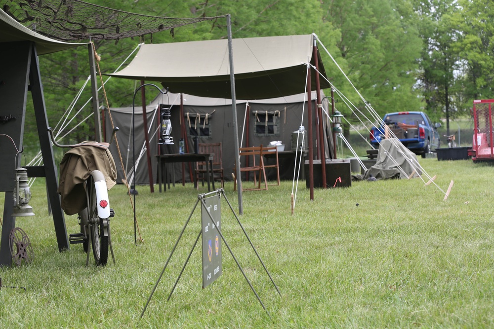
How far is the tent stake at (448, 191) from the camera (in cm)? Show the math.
Endpoints: (453, 180), (444, 200)
True size ≈ 29.5 cm
Size in the image = √((453 - 444)² + (200 - 180)²) = 22 px
Focal length ≈ 1120 px
Depth = focal length · true size / size in the image = 1120 · 29.5 / 22 = 1501.8 cm
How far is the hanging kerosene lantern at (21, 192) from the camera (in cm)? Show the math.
Endpoints: (23, 167), (23, 216)
True size ≈ 35.6 cm
Size in the image = 216 - 167 = 49 px
Depth = focal length · true size / size in the image = 1120 · 35.6 / 49 = 813.7 cm
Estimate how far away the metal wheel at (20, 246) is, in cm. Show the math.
Endpoints: (14, 227), (25, 264)
True size ≈ 30.5 cm
Size in the image = √((25 - 14)² + (264 - 227)²) = 39 px
Depth = focal length · true size / size in the image = 1120 · 30.5 / 39 = 875.9 cm
